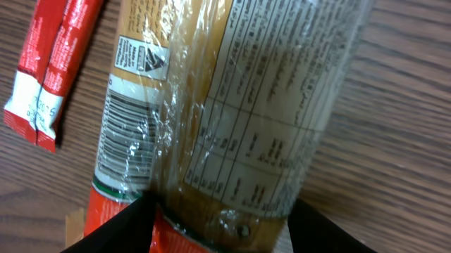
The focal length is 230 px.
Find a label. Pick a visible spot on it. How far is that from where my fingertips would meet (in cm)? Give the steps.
Where the fingertips would meet: at (222, 209), depth ≈ 9.5 cm
Label: at (141, 59), depth ≈ 7.6 cm
Ahead = object depth − fingertip depth = 7.6 − 9.5 = -1.9 cm
Right of the fingertips ≈ -2.7 cm
Down from the fingertips ≈ -5.7 cm
Straight-line distance = √(ahead² + right² + down²) = √((-1.9)² + (-2.7)² + (-5.7)²) = 6.6 cm
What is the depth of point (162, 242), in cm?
8.7
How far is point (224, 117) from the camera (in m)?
0.067
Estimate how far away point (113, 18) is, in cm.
10.5
